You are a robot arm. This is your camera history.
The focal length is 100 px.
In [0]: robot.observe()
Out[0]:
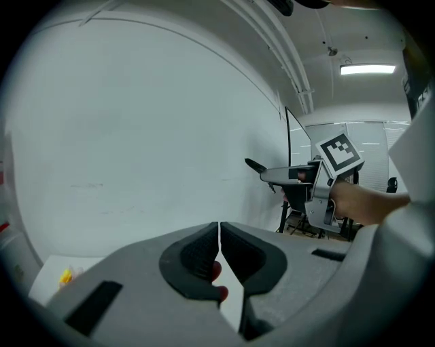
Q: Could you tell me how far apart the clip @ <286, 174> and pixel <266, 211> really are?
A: 121.3 cm
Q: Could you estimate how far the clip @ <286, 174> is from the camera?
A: 16.8 cm
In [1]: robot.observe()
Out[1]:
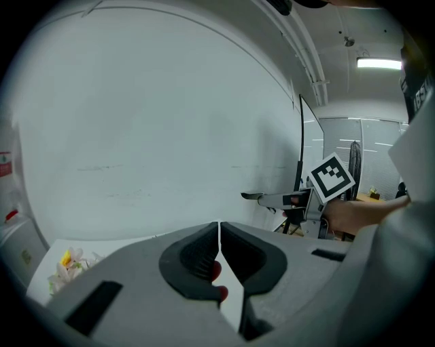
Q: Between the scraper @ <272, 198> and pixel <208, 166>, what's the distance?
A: 41.1 cm
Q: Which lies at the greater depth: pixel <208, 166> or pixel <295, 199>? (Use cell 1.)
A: pixel <208, 166>
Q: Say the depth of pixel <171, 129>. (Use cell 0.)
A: 46.4 cm
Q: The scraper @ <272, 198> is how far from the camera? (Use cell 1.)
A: 20.0 cm
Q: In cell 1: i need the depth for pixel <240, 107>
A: 63.7 cm
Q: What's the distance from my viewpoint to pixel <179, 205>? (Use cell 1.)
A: 49.6 cm
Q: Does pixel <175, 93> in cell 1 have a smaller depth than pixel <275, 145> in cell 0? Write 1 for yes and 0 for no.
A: 1
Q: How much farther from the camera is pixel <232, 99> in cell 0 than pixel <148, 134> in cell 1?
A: 35.6 cm
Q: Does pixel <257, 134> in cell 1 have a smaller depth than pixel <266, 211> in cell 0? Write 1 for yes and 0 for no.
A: 1
